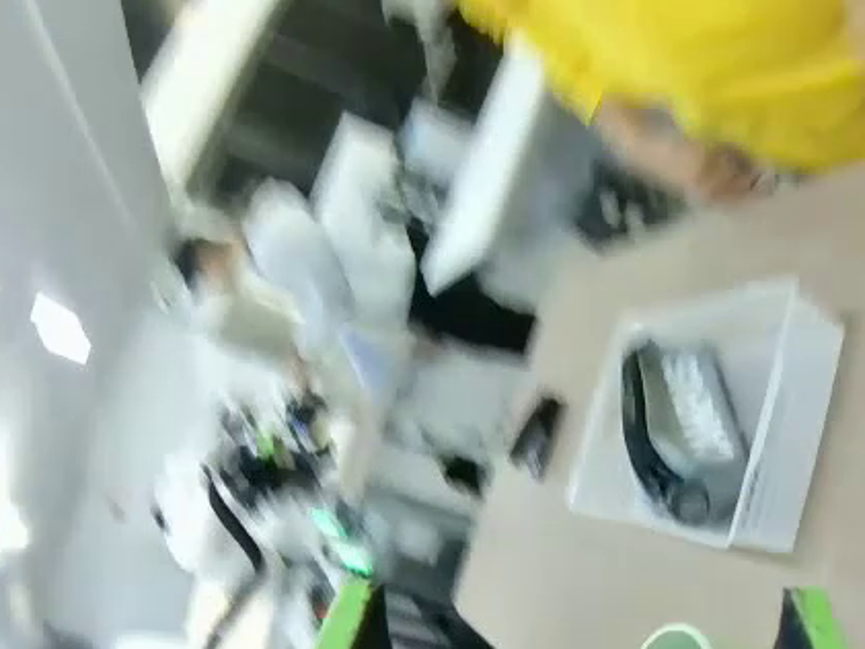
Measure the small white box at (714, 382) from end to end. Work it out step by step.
True size ≈ 22.0 cm
Opposite edges: (676, 535), (738, 288)
Apparent size = √((738 - 676)² + (535 - 288)²) = 255 px
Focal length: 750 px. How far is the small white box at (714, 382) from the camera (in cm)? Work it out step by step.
Distance from the camera = focal length × true size / apparent size = 750 × 22.0 / 255 = 64.7 cm
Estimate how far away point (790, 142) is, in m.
0.721
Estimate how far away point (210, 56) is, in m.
4.979
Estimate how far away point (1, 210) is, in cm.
245.6
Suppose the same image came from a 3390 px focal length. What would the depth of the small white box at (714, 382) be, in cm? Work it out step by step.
Distance from the camera = focal length × true size / apparent size = 3390 × 22.0 / 255 = 292.5 cm
